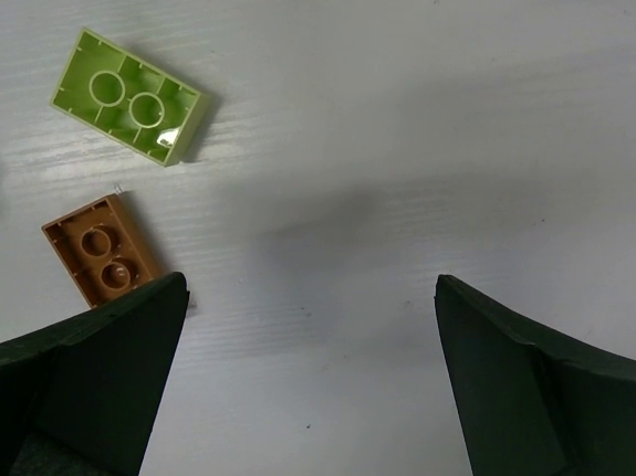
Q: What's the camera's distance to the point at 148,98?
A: Approximately 0.163 metres.
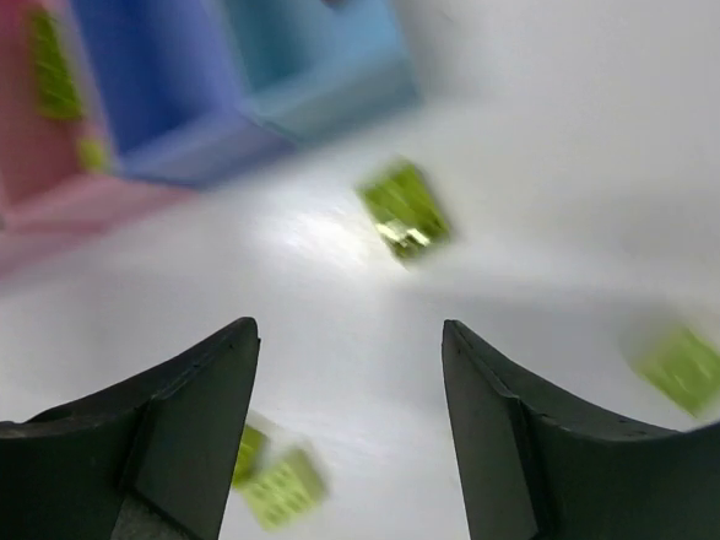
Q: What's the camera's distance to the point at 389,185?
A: Approximately 0.254 metres.
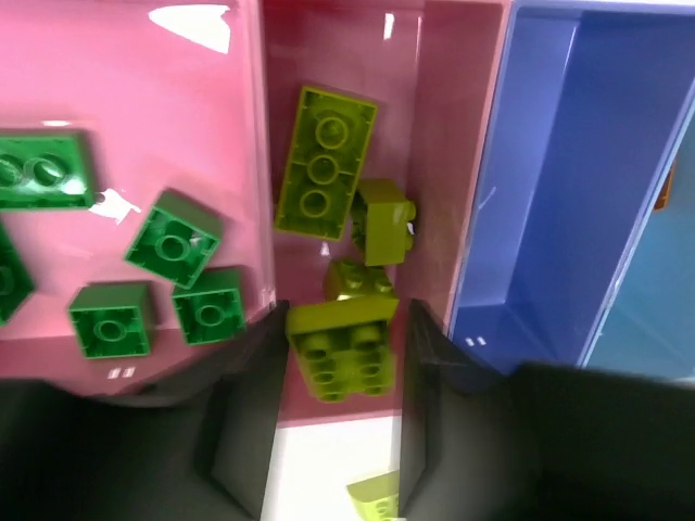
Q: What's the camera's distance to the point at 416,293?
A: Approximately 0.210 metres.
